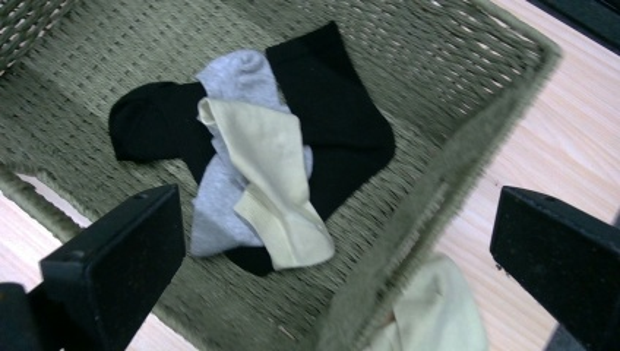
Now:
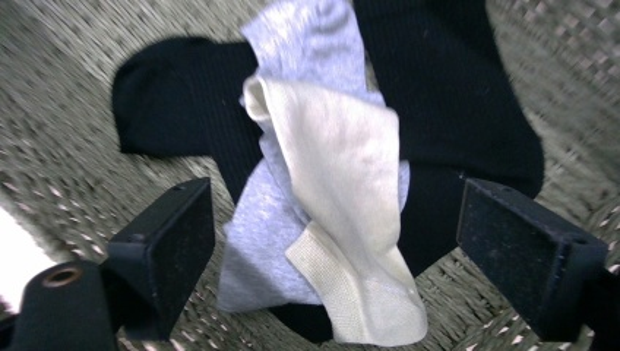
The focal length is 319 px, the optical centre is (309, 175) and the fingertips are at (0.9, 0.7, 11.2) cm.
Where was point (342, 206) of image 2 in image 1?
[267, 175]
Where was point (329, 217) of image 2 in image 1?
[260, 181]
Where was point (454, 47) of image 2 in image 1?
[330, 75]
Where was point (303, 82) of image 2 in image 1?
[235, 101]
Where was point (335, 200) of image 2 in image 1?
[262, 171]
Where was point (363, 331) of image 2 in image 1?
[291, 257]
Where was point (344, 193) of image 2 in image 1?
[267, 166]
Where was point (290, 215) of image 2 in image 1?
[234, 184]
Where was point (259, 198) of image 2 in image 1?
[214, 175]
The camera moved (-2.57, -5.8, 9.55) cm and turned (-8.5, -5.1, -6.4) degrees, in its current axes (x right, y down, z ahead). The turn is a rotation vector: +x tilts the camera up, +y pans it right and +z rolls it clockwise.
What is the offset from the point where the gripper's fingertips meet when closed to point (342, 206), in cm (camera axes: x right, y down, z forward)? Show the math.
In image 1: (267, 175)
Lens distortion: small
Without the rotation = (267, 175) rotated by (8.5, 5.1, 6.4) degrees = (298, 124)
Shift in y = 124 − 206 = -82 px
Pixels from centre = 124 − 175 = -51 px
Depth = (focal length × move down − pixels from centre × move ahead) ÷ shift = (319 × (-5.8) − (-51) × 9.55) ÷ (-82) = (-1850.2 − (-487.05)) ÷ (-82) = -1363.15 ÷ (-82) = 16.6 cm
Right of the camera = (x − centre x) × depth ÷ focal length = (342 − 309) × 16.6 ÷ 319 = 1.7 cm
Down from the camera = (y − centre y) × depth ÷ focal length = (206 − 175) × 16.6 ÷ 319 = 1.6 cm
From the fingertips = (right, down, depth) − fingertips = (1.7, 1.6, 16.6) − (0.9, 0.7, 11.2) = (0.8, 0.9, 5.4) cm
Between the fingers? no
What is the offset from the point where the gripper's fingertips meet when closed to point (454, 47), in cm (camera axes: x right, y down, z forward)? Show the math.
In image 1: (330, 75)
Lens distortion: small
Without the rotation = (330, 75) rotated by (8.5, 5.1, 6.4) degrees = (376, 23)
Shift in x = 376 − 454 = -78 px
Pixels from centre = 376 − 309 = 67 px
Depth = (focal length × move right − pixels from centre × move ahead) ÷ shift = (319 × (-2.57) − 67 × 9.55) ÷ (-78) = (-819.83 − 639.85) ÷ (-78) = -1459.68 ÷ (-78) = 18.7 cm
Right of the camera = (x − centre x) × depth ÷ focal length = (454 − 309) × 18.7 ÷ 319 = 8.5 cm
Down from the camera = (y − centre y) × depth ÷ focal length = (47 − 175) × 18.7 ÷ 319 = -7.5 cm
From the fingertips = (right, down, depth) − fingertips = (8.5, -7.5, 18.7) − (0.9, 0.7, 11.2) = (7.6, -8.2, 7.5) cm
Between the fingers? no
